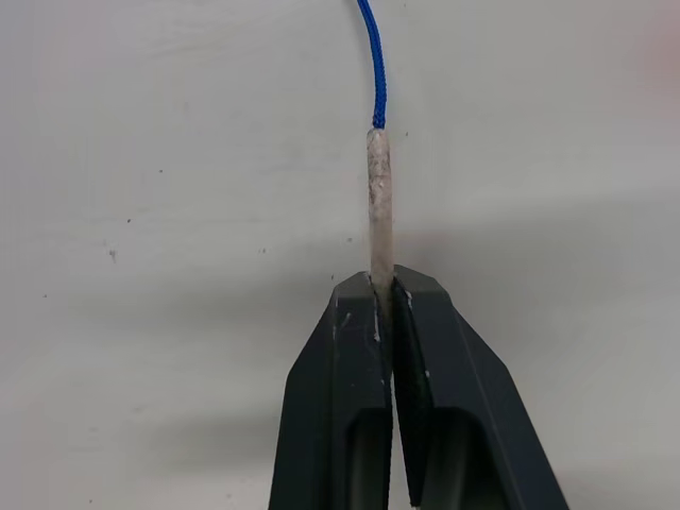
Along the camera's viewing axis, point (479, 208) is 0.10 meters out.
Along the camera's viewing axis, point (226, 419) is 0.11 meters out.
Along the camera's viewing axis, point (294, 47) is 0.10 meters out.
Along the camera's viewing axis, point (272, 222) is 0.11 meters out.
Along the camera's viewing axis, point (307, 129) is 0.11 meters out.
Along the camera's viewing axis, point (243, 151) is 0.11 meters out.
